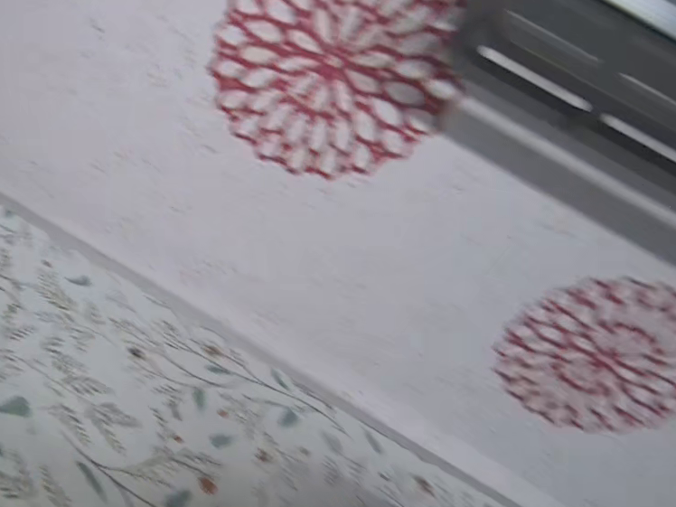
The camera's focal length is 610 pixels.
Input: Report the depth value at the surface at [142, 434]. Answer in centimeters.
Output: Somewhere near 49.4 cm.
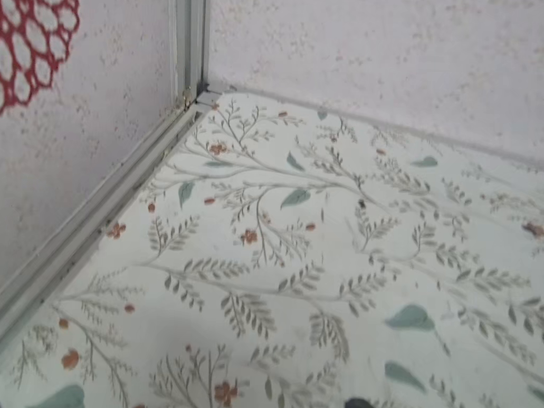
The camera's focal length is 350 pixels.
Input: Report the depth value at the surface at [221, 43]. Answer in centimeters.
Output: Somewhere near 44.6 cm.
